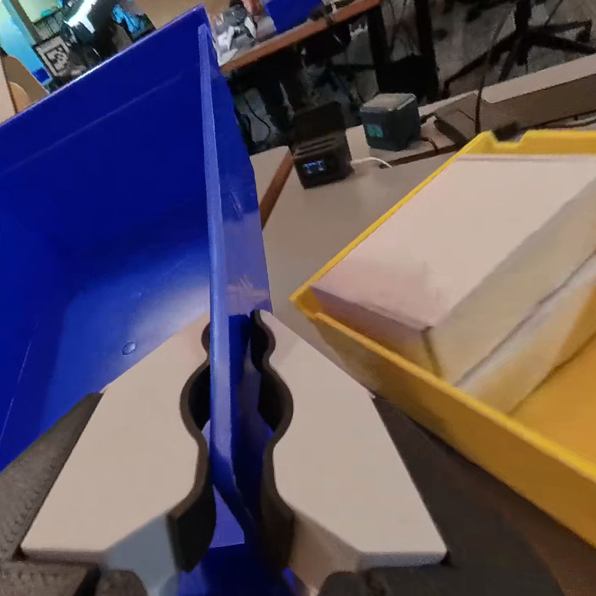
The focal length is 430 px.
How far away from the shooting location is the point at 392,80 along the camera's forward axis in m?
2.16

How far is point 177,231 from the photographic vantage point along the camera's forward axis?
0.32 meters

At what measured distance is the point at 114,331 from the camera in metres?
0.27

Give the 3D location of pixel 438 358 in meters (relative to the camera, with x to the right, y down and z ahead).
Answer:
(0.077, 0.036, 0.254)

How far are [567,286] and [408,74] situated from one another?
211.4cm

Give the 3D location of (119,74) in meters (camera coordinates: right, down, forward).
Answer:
(-0.112, -0.136, 0.276)

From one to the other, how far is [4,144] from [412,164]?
19.71 inches

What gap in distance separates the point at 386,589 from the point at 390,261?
0.25 m

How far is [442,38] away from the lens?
3320 mm

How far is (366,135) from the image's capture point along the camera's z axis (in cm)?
71.7

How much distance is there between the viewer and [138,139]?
0.30 meters

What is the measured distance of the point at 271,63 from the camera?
6.239 ft

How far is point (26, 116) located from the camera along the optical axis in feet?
0.92

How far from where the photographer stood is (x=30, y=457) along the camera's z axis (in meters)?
0.07

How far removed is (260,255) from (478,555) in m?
0.17

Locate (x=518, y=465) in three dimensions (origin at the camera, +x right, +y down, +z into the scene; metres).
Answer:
(0.109, 0.086, 0.228)
